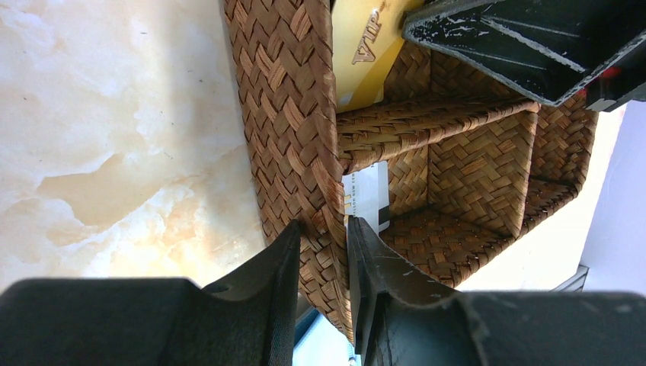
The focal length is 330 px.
Does the wicker basket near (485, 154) appear on the right-hand side relative to the gripper?
A. No
B. Yes
=> B
Looking down the gripper's axis, how far ahead of the tips is the wicker basket?
A. 16 cm
B. 8 cm
=> B
